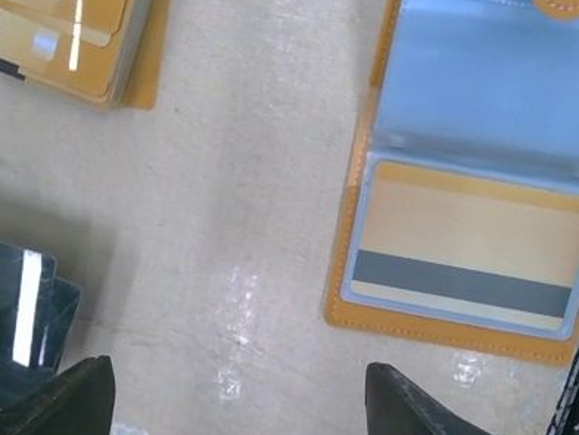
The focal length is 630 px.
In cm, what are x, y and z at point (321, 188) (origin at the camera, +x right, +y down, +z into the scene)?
(1.3, -1.1, 26.0)

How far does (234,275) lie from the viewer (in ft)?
0.877

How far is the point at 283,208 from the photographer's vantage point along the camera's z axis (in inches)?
10.32

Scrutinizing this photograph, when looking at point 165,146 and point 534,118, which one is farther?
point 165,146

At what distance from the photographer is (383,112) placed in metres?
0.239

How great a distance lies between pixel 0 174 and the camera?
267 mm

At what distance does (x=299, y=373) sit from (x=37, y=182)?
0.139 meters

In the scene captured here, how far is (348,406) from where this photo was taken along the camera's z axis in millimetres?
273

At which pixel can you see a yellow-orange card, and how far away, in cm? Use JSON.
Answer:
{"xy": [473, 245], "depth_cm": 25.3}

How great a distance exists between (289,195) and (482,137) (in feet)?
0.254

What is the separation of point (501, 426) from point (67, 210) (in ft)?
0.687

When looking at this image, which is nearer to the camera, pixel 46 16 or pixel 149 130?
pixel 46 16

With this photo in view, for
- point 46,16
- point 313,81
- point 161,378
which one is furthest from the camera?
point 161,378

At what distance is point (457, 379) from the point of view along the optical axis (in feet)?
0.882

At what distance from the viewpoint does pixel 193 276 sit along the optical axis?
26.8 cm

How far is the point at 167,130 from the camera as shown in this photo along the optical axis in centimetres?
26.0

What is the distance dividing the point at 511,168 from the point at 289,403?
0.135 m

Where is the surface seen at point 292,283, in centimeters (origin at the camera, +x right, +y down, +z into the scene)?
(0.1, 2.8, 26.6)
